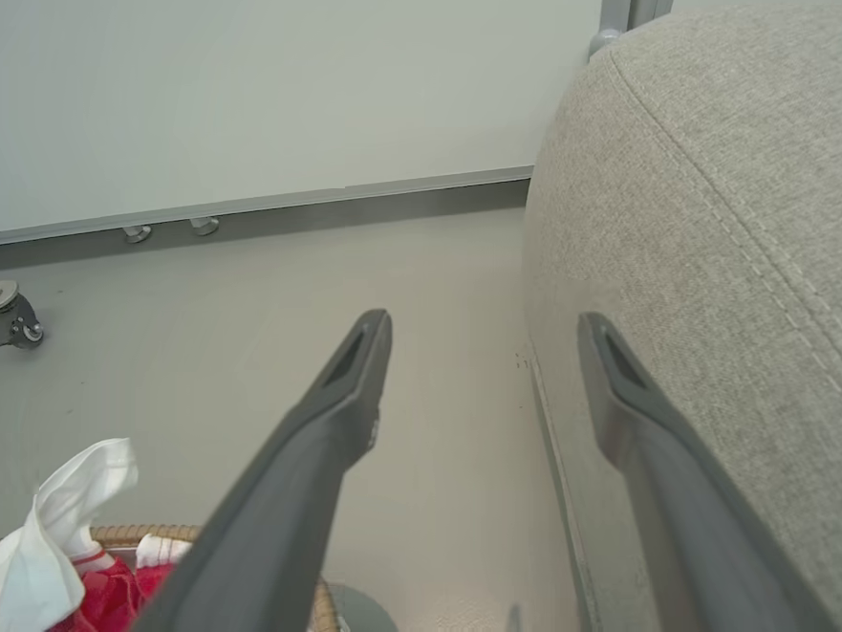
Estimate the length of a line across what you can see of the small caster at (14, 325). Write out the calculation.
Actual span ~ 5.8 cm
Edge pixels: (14, 297), (14, 346)
Span in pixels = 346 - 297 = 49 px
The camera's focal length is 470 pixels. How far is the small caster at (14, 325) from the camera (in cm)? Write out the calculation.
Depth = focal length * actual span / span in pixels = 470 * 5.8 / 49 = 55.6 cm
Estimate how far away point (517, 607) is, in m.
0.348
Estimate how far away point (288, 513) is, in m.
0.064
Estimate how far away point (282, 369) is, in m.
0.517
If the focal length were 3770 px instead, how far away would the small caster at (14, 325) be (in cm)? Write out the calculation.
Depth = focal length * actual span / span in pixels = 3770 * 5.8 / 49 = 446.2 cm
